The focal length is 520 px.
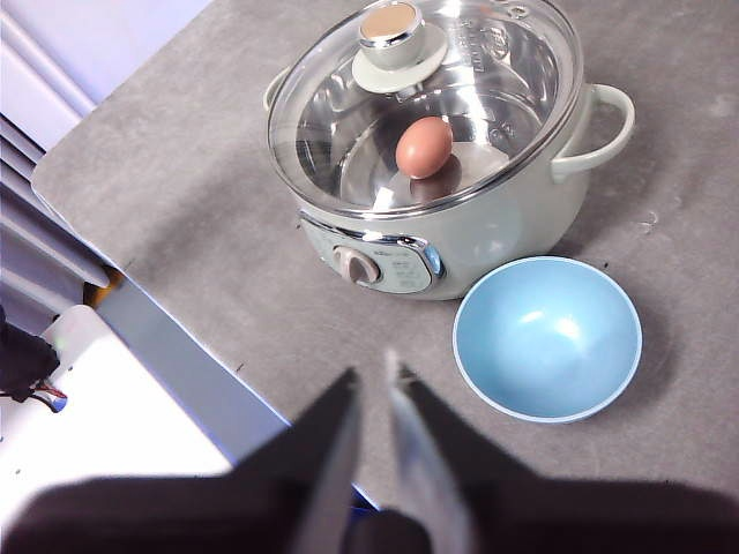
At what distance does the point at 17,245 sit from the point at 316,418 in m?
1.627

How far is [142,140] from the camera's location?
70.7cm

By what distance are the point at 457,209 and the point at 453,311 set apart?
128mm

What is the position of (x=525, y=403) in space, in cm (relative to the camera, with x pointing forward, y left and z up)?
(36.5, -10.3, -9.0)

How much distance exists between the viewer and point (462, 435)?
3.65 inches

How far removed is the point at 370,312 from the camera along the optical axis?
0.464 m

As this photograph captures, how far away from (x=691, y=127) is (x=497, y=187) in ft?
0.837

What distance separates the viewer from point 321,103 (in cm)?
46.0

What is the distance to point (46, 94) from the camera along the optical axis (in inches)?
51.86

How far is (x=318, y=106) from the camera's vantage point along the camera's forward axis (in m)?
0.458

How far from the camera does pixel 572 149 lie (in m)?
0.346

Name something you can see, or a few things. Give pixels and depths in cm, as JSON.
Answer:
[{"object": "plate", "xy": [546, 337], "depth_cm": 39.4}]

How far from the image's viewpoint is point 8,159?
52.21 inches

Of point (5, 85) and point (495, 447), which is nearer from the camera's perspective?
point (495, 447)

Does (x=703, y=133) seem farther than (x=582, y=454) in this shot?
Yes

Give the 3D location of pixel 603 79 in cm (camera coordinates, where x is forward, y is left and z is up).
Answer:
(52.6, -22.5, 19.8)

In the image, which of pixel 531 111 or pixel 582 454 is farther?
pixel 531 111

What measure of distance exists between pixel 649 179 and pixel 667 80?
0.123 m
